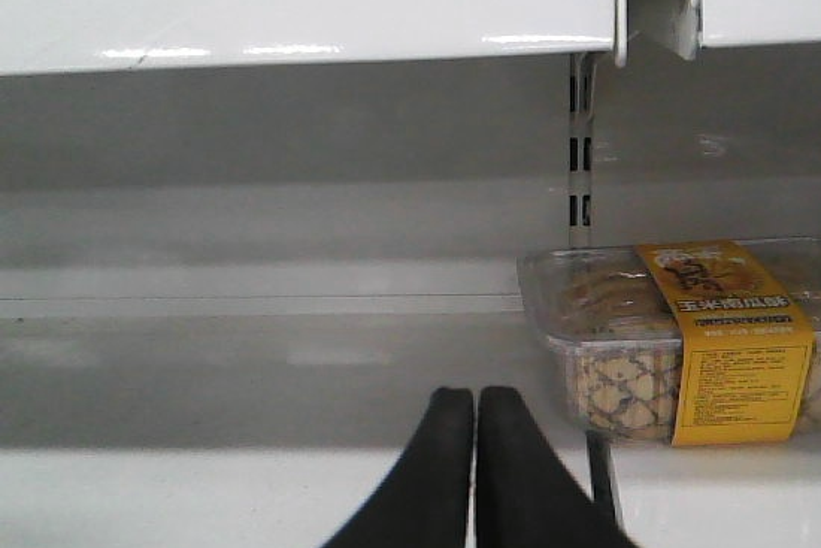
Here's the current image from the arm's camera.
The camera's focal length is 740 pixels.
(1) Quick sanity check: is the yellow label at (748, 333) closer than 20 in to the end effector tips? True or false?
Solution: True.
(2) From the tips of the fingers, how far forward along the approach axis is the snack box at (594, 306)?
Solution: 33.2 cm.
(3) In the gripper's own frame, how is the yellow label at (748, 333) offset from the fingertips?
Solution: 15.6 cm to the right, then 12.1 cm down, then 27.7 cm forward.
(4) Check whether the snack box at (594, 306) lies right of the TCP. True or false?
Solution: True.
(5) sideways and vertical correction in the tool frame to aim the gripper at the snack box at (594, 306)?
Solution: 7.8 cm to the right, then 12.9 cm down.
